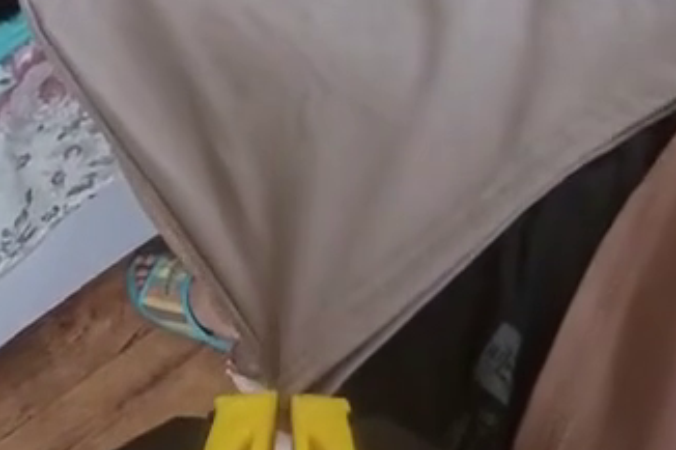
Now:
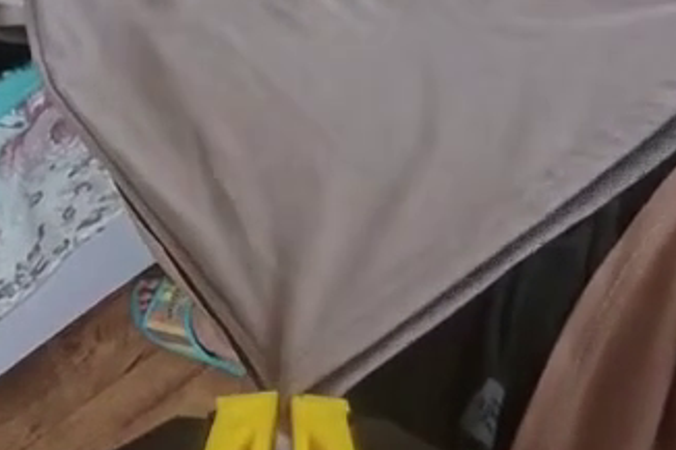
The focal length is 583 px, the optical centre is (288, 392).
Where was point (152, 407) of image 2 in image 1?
[147, 389]
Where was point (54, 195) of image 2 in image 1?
[43, 158]
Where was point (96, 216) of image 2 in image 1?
[87, 182]
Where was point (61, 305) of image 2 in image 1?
[53, 280]
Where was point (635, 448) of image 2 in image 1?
out of view
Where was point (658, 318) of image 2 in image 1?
out of view
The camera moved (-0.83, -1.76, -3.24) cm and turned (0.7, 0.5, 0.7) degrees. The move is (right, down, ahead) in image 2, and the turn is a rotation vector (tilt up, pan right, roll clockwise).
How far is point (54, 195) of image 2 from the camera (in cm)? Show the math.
Same point in image 1: (43, 158)
Lens distortion: too large to triangulate
Depth by eye ≈ 55.0 cm
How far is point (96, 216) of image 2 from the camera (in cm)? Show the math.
Same point in image 1: (87, 182)
Lens distortion: too large to triangulate
Depth by eye ≈ 63.4 cm
